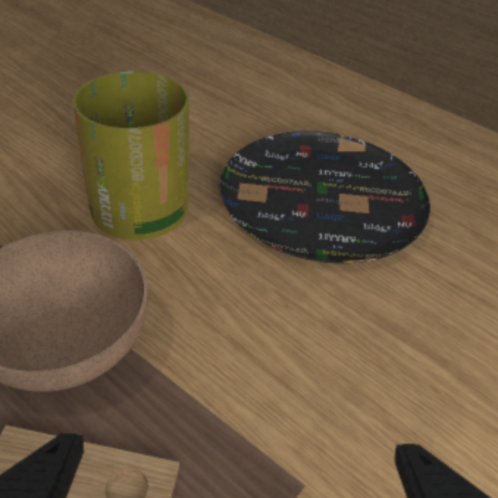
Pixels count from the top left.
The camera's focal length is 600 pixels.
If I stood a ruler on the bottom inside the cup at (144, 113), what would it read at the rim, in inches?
5
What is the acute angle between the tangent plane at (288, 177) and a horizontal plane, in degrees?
0
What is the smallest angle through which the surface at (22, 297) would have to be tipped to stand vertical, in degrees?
50
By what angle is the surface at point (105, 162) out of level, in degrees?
90
